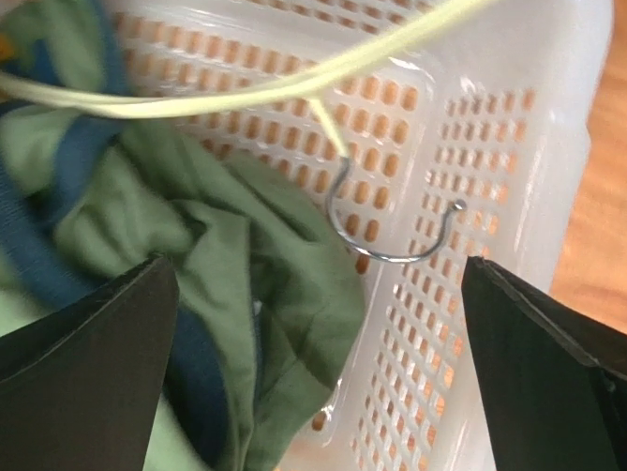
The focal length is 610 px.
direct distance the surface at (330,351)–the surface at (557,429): 17.7cm
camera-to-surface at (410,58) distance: 26.5cm
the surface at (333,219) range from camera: 27.2cm
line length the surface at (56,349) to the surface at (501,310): 8.0cm
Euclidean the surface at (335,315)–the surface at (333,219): 4.3cm
